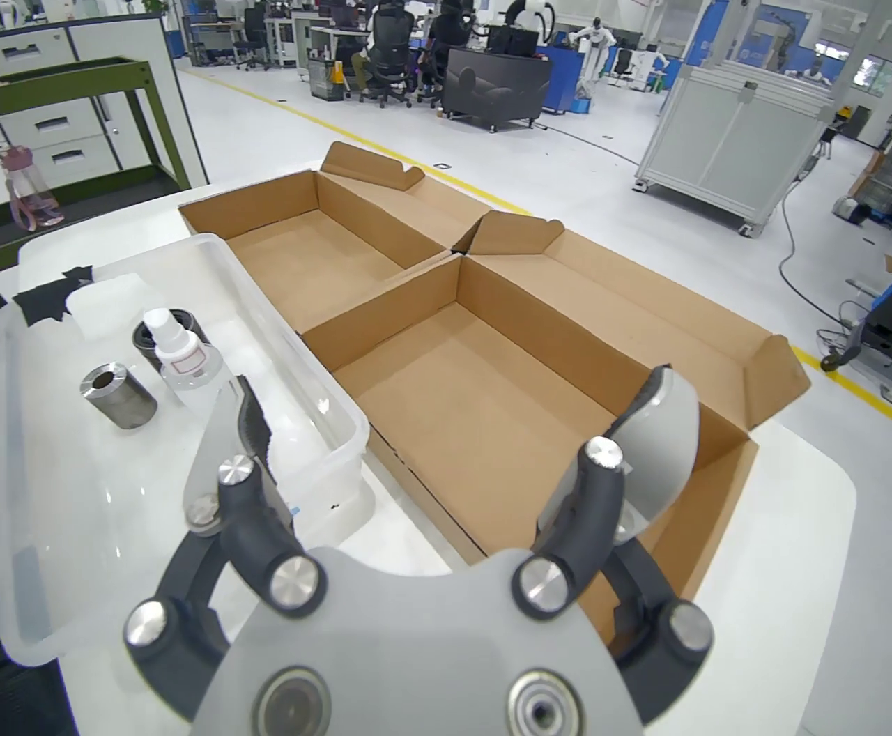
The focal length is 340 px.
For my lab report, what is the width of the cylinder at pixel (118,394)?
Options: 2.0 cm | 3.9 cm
3.9 cm
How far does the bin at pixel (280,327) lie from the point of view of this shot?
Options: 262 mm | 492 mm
262 mm
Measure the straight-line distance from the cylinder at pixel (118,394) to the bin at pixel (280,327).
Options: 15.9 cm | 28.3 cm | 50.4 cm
15.9 cm
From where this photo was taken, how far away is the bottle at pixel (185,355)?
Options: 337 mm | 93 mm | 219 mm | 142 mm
219 mm
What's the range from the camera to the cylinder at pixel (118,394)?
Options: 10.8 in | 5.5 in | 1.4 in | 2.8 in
10.8 in
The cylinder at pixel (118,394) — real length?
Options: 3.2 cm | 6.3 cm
6.3 cm
